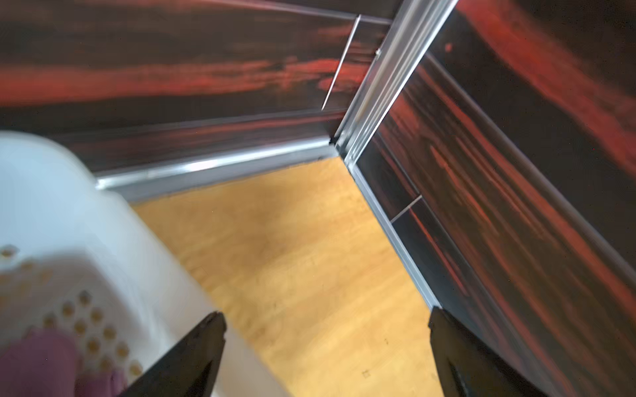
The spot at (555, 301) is 9.2 cm above the tabletop.
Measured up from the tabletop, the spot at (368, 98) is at 7.4 cm.
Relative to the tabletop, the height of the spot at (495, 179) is 11.9 cm.
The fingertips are 12.3 cm off the tabletop.
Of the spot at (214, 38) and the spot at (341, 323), the spot at (214, 38) is higher.
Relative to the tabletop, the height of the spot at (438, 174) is 7.4 cm.
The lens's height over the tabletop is 22.4 cm.
